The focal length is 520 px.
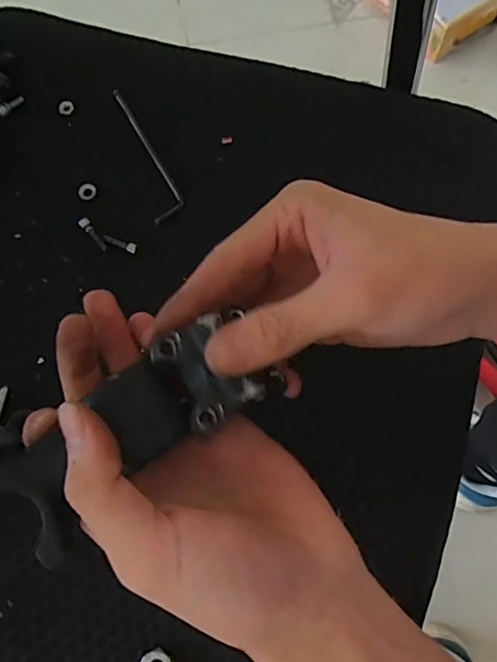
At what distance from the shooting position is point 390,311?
0.195m

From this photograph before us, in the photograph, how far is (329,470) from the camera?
0.969 feet

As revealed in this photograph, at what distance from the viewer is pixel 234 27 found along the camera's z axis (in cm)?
97.7

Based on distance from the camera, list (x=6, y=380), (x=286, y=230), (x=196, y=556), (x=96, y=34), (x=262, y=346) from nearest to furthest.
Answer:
(x=196, y=556)
(x=262, y=346)
(x=286, y=230)
(x=6, y=380)
(x=96, y=34)

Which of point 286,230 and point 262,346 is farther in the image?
point 286,230

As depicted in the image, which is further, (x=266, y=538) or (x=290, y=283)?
(x=290, y=283)

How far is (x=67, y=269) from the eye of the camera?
341mm

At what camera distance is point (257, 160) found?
0.362 m

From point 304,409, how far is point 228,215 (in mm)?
138

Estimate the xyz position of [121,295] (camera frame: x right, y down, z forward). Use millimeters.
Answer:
(-81, -23, 334)

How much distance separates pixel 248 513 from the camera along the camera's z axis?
20.6cm

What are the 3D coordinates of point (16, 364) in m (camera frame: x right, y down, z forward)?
(-0.144, 0.021, 0.322)

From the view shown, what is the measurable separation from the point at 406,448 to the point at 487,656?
0.556m

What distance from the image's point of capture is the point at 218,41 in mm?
978

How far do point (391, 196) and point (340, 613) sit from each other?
0.884 ft

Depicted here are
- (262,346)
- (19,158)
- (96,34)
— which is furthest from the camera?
(96,34)

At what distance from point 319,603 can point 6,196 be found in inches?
12.57

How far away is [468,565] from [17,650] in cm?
62.4

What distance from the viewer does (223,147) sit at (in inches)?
14.32

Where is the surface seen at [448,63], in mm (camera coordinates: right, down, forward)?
(360, -481, 938)

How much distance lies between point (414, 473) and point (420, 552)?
4.2 cm

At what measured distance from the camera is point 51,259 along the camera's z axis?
0.343 metres

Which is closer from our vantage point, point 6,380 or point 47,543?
point 47,543
